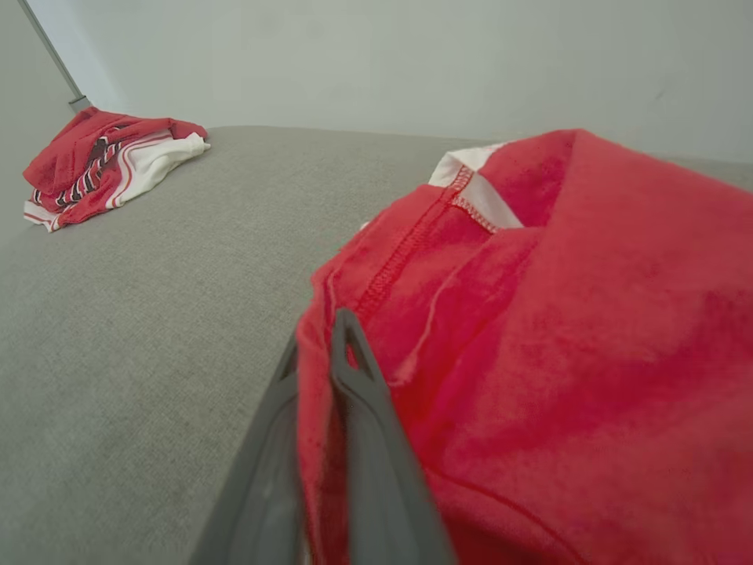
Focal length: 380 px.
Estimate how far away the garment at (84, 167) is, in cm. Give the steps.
Actual size ≈ 18.6 cm
Opposite edges: (29, 198), (171, 119)
Apparent size = sqrt((171 - 29)^2 + (198 - 119)^2) = 162 px
Depth = focal length * actual size / apparent size = 380 * 18.6 / 162 = 43.6 cm
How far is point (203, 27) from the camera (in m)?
0.654
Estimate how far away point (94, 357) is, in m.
0.237
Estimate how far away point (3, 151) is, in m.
0.851
